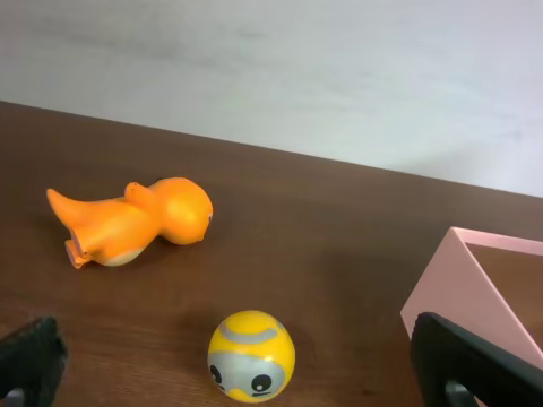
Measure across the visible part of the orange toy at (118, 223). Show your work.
True span ≈ 13.0 cm
Edges: (67, 228), (212, 215)
Apparent span = √((212 − 67)² + (228 − 215)²) = 146 px
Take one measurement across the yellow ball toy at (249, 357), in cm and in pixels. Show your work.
True span ≈ 5.7 cm
Edges: (208, 357), (294, 357)
Apparent span = 294 − 208 = 86 px
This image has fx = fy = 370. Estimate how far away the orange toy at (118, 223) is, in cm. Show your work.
Depth = focal length × true span ÷ apparent span = 370 × 13.0 ÷ 146 = 32.9 cm
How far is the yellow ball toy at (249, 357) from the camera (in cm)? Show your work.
Depth = focal length × true span ÷ apparent span = 370 × 5.7 ÷ 86 = 24.5 cm
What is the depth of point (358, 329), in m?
0.320
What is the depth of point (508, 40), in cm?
51.7
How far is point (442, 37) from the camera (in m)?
0.522
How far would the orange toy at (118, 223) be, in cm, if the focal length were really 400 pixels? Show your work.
Depth = focal length × true span ÷ apparent span = 400 × 13.0 ÷ 146 = 35.6 cm
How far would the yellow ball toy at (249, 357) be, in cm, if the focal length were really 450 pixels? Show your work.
Depth = focal length × true span ÷ apparent span = 450 × 5.7 ÷ 86 = 29.8 cm
